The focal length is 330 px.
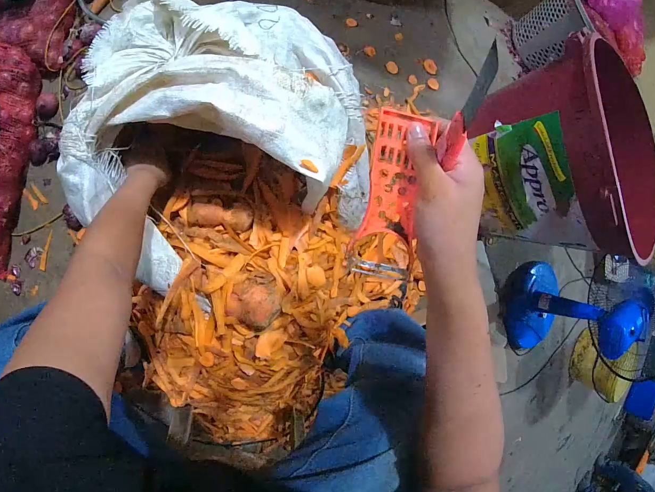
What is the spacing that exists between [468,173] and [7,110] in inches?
35.28

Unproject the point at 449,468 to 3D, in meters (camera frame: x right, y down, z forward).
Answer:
(0.120, 0.190, 0.227)

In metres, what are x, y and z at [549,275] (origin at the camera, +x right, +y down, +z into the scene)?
(0.835, 0.103, 1.009)

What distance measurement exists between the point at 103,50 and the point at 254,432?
34.81 inches

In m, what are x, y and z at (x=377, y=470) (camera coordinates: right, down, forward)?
(0.068, 0.239, 0.294)

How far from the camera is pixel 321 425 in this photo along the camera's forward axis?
406mm

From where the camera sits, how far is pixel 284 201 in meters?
0.560

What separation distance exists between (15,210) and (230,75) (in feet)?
2.223

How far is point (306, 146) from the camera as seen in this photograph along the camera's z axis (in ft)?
1.286

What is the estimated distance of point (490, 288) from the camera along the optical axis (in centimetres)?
93.6

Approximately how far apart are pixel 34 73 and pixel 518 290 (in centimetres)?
152.8

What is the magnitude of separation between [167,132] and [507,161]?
0.677m

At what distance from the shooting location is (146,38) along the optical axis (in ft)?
1.273

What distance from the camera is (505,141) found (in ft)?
1.896

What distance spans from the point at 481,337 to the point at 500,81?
1.146 meters

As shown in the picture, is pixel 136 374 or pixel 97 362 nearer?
pixel 97 362

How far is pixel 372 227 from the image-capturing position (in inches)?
9.77

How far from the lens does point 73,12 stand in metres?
0.516

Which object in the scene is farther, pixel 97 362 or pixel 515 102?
pixel 515 102

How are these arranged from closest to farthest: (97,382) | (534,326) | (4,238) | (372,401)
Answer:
(97,382)
(372,401)
(4,238)
(534,326)

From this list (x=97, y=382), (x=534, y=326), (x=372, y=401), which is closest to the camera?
(x=97, y=382)

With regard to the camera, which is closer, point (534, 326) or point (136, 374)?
point (136, 374)

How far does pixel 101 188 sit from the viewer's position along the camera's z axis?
16.26 inches
